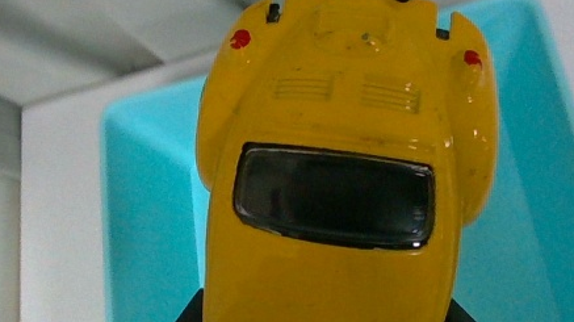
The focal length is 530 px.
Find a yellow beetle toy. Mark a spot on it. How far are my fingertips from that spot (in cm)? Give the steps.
Where the fingertips would meet: at (307, 294), depth ≈ 10.2 cm
Yellow beetle toy: at (334, 254), depth ≈ 7.1 cm
Ahead = object depth - fingertip depth = 7.1 - 10.2 = -3.1 cm
Right of the fingertips ≈ 0.1 cm
Down from the fingertips ≈ -1.2 cm
Straight-line distance = sqrt(ahead^2 + right^2 + down^2) = sqrt((-3.1)^2 + 0.1^2 + (-1.2)^2) = 3.3 cm
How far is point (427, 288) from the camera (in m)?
0.072
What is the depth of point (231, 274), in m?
0.075
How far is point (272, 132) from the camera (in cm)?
7.4
